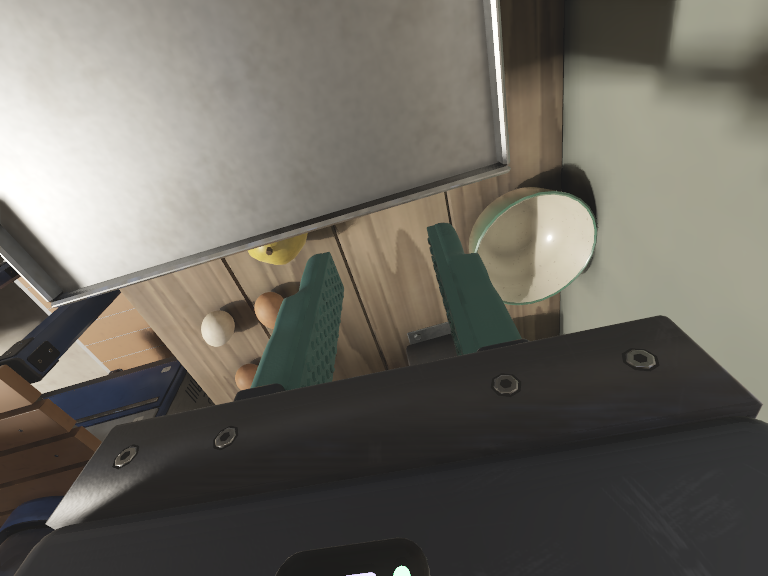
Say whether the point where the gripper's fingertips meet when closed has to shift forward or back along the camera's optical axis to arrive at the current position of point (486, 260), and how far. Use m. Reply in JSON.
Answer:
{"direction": "forward", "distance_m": 0.333}

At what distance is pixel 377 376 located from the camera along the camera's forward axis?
67 mm

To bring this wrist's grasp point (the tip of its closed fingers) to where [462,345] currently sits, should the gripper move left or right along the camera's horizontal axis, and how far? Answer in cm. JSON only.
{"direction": "right", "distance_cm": 1.9}

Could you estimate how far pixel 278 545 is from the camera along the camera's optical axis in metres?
0.046

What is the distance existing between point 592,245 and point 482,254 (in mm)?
129

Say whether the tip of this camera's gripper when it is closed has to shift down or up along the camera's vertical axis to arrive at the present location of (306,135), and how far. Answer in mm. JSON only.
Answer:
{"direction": "up", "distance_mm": 67}

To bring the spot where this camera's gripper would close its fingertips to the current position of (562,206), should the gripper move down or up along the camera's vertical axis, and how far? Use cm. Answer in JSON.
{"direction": "up", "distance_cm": 8.8}

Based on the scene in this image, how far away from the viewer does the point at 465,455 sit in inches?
1.99

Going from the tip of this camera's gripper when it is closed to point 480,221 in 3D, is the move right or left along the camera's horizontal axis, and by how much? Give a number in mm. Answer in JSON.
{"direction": "right", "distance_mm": 115}

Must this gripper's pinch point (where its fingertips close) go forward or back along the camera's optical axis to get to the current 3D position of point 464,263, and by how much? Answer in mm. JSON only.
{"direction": "back", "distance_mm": 39}

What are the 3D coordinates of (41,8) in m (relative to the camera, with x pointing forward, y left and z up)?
(0.148, 0.143, 0.117)

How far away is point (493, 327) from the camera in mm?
87

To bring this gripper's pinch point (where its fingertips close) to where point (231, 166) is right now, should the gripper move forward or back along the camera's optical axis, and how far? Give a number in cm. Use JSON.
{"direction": "forward", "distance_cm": 3.7}

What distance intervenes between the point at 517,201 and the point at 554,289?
0.144 m

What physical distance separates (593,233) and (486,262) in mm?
129

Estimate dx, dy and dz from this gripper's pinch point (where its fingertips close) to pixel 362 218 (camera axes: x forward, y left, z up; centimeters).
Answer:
(30.0, 2.7, 7.6)

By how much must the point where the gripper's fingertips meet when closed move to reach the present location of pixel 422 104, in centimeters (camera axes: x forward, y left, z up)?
(3.1, -2.0, 8.2)

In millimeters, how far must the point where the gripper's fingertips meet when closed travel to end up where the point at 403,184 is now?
71

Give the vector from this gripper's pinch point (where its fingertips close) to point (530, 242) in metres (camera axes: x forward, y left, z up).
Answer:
(0.340, -0.204, 0.051)

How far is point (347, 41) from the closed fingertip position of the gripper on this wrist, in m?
0.105
